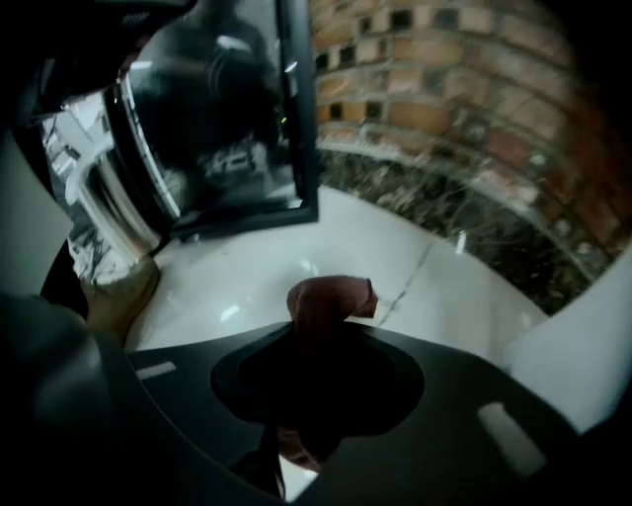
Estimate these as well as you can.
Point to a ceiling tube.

I can't tell, because I don't see any ceiling tube.

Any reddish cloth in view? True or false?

True.

